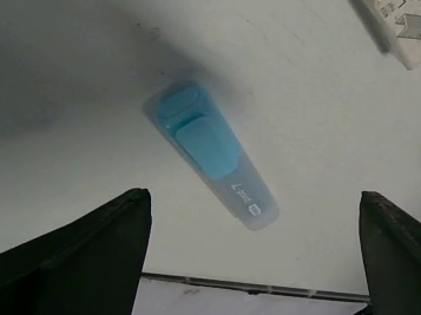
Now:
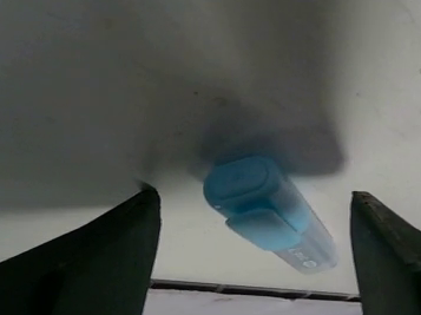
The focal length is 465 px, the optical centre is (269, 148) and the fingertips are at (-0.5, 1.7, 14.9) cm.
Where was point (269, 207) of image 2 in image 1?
[204, 116]
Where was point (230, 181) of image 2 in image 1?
[173, 103]
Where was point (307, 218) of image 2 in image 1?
[236, 146]
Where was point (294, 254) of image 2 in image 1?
[237, 192]
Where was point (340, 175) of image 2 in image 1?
[254, 108]
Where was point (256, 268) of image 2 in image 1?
[214, 243]
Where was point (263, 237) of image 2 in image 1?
[206, 154]
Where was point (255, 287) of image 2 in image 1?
[219, 281]
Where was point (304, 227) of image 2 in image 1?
[237, 154]
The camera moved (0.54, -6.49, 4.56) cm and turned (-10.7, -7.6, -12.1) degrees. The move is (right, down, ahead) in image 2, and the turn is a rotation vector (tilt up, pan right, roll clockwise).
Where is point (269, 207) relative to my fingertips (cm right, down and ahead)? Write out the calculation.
Match in image 1: (204, 116)
Lens distortion: small
With the camera's turn undone = (204, 116) rotated by (10.7, 7.6, 12.1) degrees = (282, 21)
Disparity in y = 21 - 207 = -186 px
Pixels from centre = 21 - 148 = -127 px
Depth = (focal length * move down - pixels from centre * move ahead) / disparity = (465 * (-6.49) - (-127) * 4.56) / (-186) = (-3017.85 - (-579.12)) / (-186) = -2438.73 / (-186) = 13.1 cm
Right of the camera = (x - centre x) * depth / focal length = (269 - 269) * 13.1 / 465 = 0.0 cm
Down from the camera = (y - centre y) * depth / focal length = (207 - 148) * 13.1 / 465 = 1.7 cm
Offset = (right, down, depth) - fingertips = (0.0, 1.7, 13.1) - (-0.5, 1.7, 14.9) = (0.5, 0.0, -1.8) cm
Between the fingers? maybe
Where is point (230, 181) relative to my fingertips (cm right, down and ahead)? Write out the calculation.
Match in image 1: (173, 103)
Lens distortion: small
With the camera's turn undone = (173, 103) rotated by (10.7, 7.6, 12.1) degrees = (254, 1)
Disparity in y = 1 - 181 = -180 px
Pixels from centre = 1 - 148 = -147 px
Depth = (focal length * move down - pixels from centre * move ahead) / disparity = (465 * (-6.49) - (-147) * 4.56) / (-180) = (-3017.85 - (-670.32)) / (-180) = -2347.53 / (-180) = 13.0 cm
Right of the camera = (x - centre x) * depth / focal length = (230 - 269) * 13.0 / 465 = -1.1 cm
Down from the camera = (y - centre y) * depth / focal length = (181 - 148) * 13.0 / 465 = 0.9 cm
Offset = (right, down, depth) - fingertips = (-1.1, 0.9, 13.0) - (-0.5, 1.7, 14.9) = (-0.6, -0.8, -1.9) cm
Between the fingers? no
